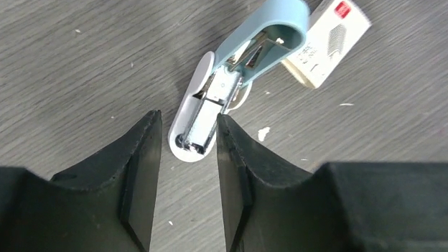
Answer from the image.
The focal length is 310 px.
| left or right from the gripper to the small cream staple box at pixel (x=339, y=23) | right |
